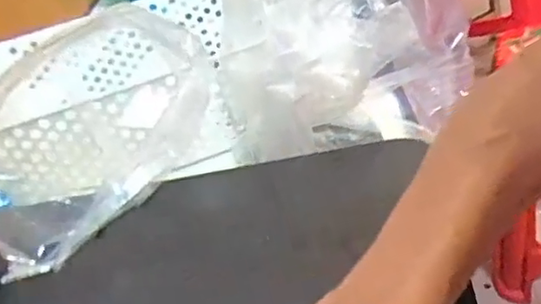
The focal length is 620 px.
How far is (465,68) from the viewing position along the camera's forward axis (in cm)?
50.8

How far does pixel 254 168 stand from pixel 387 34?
144mm

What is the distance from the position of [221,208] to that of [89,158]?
228 millimetres

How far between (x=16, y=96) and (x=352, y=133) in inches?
16.87

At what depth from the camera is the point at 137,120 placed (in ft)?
1.974

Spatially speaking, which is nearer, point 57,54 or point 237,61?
point 237,61

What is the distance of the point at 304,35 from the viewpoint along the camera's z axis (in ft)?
1.433

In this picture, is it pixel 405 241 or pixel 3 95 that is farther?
pixel 3 95

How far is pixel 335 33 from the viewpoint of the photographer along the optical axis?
0.448 meters

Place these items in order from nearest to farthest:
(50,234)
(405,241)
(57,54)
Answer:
(405,241) < (50,234) < (57,54)

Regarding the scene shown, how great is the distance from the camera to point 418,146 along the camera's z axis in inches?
16.78

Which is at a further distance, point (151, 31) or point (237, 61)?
point (151, 31)

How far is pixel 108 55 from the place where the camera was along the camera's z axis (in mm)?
758

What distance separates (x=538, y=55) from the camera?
32.8 centimetres

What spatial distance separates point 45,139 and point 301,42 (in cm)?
27.9

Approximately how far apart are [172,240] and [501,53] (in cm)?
85.1

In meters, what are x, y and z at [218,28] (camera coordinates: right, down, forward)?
(-0.062, -0.153, 0.780)

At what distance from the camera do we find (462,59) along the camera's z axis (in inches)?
19.81

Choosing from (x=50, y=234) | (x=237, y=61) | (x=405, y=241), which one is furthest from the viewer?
(x=237, y=61)

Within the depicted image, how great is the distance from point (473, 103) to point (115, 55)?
0.535m

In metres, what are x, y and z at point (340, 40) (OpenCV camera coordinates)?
(0.052, -0.083, 0.455)

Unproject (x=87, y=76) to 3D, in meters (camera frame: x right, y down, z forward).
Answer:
(-0.215, -0.090, 0.779)

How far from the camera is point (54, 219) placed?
0.439 m
